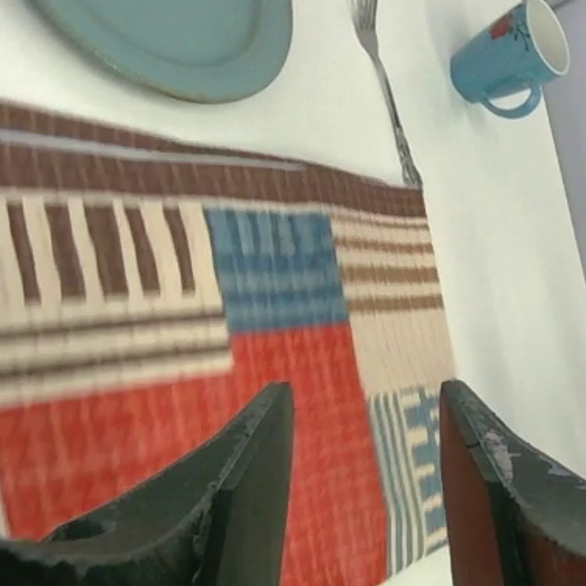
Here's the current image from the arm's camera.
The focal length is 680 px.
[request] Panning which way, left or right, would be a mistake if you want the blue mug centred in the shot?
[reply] left
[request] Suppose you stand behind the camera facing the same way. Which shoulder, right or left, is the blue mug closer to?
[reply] right
